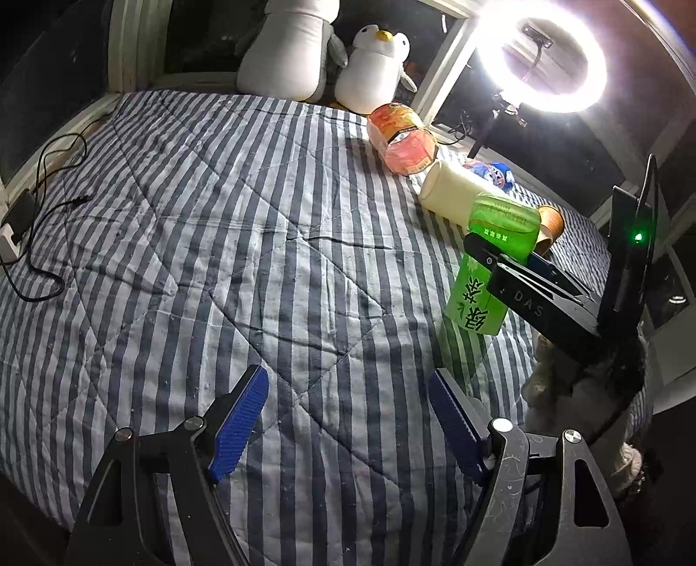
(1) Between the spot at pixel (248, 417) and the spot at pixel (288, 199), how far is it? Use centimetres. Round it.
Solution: 23
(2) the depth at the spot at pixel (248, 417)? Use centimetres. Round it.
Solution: 9
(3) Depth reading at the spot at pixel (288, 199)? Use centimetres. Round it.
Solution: 26
